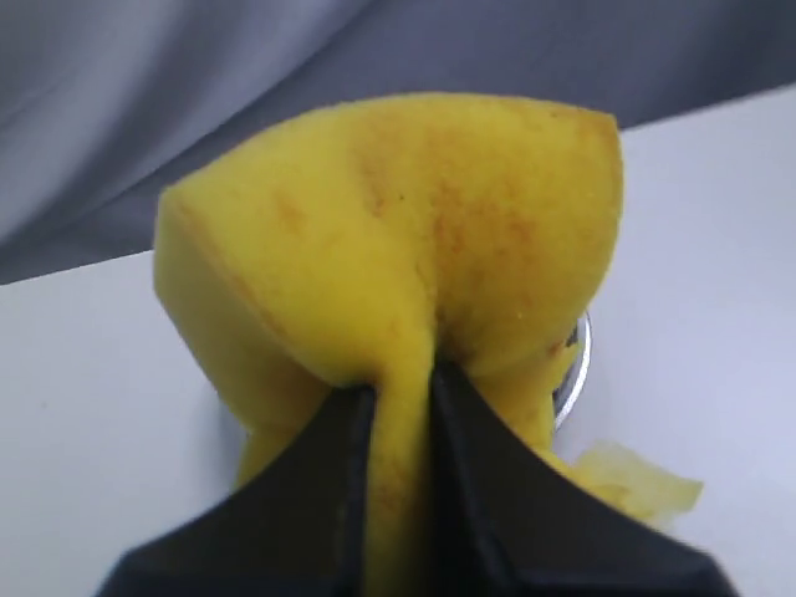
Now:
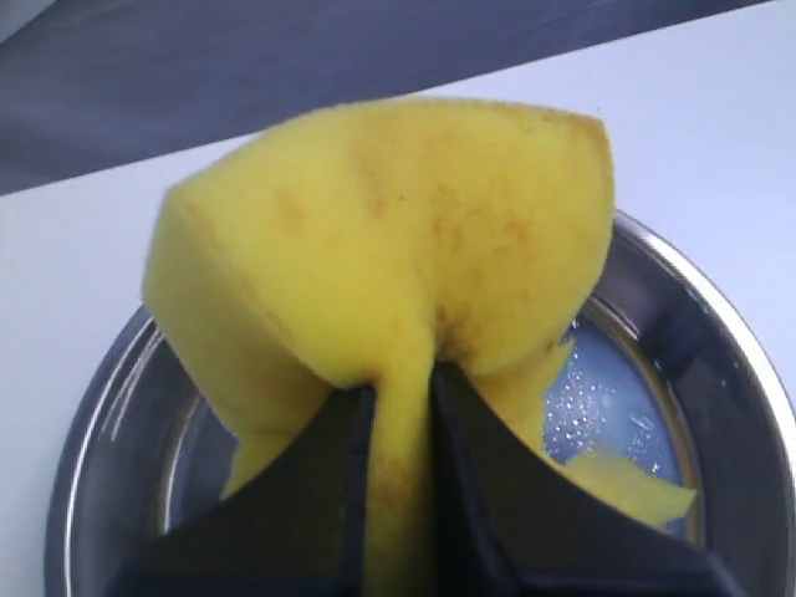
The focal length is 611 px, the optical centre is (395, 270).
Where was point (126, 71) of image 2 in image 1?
hidden
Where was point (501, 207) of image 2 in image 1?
moved
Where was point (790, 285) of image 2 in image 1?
[615, 276]
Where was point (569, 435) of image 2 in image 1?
hidden
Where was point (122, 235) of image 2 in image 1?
hidden
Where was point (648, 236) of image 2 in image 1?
hidden
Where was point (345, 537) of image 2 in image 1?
on the gripper
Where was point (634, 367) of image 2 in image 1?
hidden
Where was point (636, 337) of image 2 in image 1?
hidden
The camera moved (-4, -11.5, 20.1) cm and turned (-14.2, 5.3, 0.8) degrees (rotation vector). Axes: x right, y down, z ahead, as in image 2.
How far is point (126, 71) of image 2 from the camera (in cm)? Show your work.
Match in image 1: hidden, so can't triangulate
Depth by eye ≈ 78.8 cm
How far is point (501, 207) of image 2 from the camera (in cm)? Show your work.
Match in image 1: it moved, so can't triangulate
Depth by eye ≈ 11.1 cm
